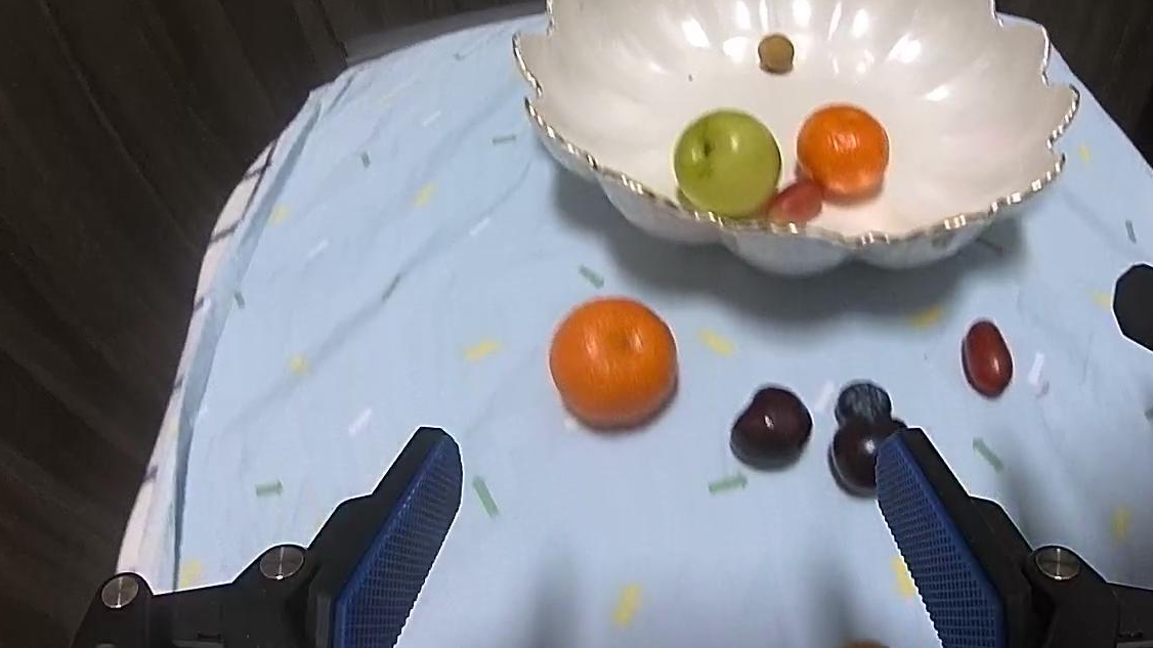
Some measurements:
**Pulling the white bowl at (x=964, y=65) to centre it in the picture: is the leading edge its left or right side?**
Left

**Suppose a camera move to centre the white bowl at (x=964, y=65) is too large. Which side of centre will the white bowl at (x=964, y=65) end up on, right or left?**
Left

